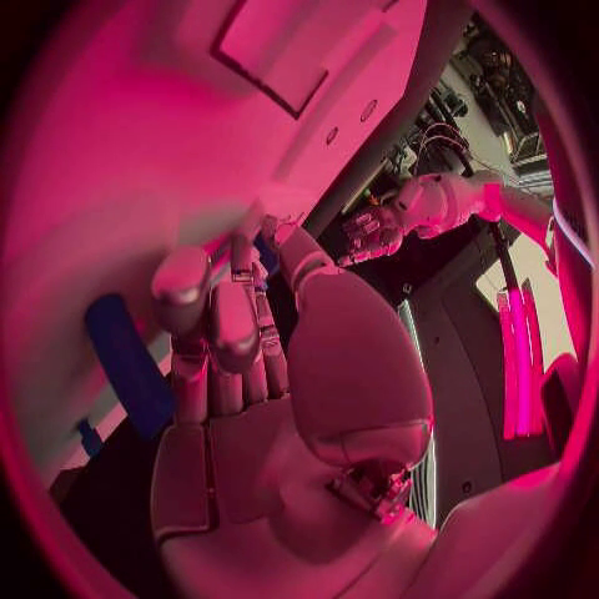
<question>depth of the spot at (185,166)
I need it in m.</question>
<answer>~0.05 meters.</answer>
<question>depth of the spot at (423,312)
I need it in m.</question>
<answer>~2.02 meters.</answer>
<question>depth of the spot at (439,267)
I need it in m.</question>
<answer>~2.01 meters.</answer>
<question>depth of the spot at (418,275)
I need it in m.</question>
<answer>~2.27 meters.</answer>
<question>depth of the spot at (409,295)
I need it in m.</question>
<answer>~2.46 meters.</answer>
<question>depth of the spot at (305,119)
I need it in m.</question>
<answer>~0.08 meters.</answer>
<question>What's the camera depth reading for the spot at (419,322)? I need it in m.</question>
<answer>~1.99 meters.</answer>
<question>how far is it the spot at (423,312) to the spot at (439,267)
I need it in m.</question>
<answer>~0.66 meters.</answer>
